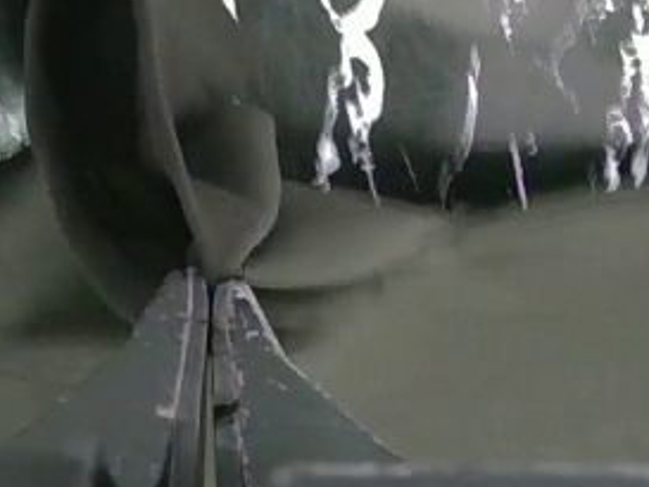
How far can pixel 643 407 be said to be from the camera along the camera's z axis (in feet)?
1.433

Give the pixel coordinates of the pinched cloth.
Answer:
(139, 112)

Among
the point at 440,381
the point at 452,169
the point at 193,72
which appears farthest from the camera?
the point at 440,381

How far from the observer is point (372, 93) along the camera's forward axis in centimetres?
31.4

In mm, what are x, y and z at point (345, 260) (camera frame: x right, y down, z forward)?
(7, 5, 329)

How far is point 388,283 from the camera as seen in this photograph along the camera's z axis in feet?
1.146

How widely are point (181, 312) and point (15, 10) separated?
156 mm

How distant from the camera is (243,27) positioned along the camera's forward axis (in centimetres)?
28.3

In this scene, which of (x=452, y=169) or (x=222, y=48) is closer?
(x=222, y=48)

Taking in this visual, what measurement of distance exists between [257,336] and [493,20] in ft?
0.789

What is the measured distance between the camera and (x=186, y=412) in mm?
93

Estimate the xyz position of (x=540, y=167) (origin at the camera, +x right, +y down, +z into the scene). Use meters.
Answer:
(0.081, -0.029, 0.360)

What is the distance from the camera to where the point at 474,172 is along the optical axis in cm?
34.5

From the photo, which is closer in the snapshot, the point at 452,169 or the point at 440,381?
the point at 452,169

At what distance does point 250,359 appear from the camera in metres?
0.108

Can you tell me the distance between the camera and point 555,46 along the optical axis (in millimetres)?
349

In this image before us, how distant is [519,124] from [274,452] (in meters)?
0.284

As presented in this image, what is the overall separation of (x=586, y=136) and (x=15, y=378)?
23.1 cm
